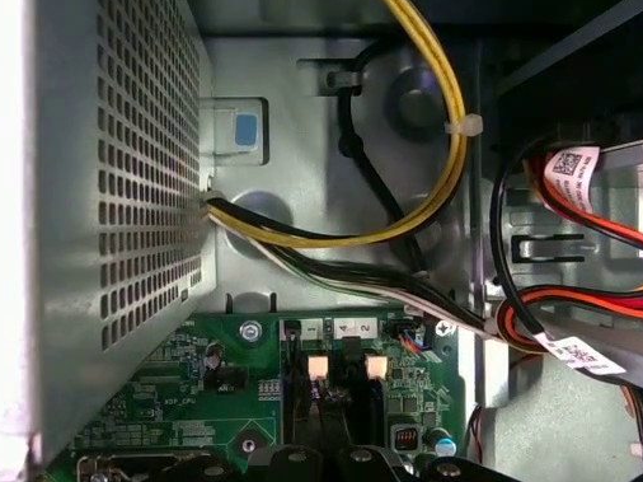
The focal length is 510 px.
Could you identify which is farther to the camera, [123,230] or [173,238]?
[173,238]

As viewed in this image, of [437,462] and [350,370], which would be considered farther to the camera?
[350,370]

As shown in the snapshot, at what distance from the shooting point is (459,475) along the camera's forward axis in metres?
0.103

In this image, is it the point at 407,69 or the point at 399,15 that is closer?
the point at 399,15

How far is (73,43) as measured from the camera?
0.180 feet

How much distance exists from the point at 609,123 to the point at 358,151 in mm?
89

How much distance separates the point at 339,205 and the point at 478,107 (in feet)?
0.219

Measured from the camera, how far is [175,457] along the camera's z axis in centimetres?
18.6

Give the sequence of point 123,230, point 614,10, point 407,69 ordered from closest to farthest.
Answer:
point 123,230
point 614,10
point 407,69

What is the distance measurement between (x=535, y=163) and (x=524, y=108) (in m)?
0.032

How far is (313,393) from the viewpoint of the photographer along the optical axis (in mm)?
181

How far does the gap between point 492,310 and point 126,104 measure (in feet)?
0.536

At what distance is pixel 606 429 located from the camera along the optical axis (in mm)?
220

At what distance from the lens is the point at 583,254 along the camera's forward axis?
20.5 centimetres

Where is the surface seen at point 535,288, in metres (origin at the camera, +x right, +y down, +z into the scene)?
(0.067, 0.015, 0.162)

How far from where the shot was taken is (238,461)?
0.189 metres

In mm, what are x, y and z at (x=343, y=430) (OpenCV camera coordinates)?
(5, 47, 128)

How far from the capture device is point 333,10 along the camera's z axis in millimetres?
175

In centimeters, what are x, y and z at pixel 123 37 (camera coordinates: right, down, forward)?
(-3.1, -3.2, 7.6)

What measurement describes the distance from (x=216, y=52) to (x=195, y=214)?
84 millimetres

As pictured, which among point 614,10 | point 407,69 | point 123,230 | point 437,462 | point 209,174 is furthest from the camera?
point 407,69

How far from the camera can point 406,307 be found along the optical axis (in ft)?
0.631

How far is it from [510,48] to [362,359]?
133 mm
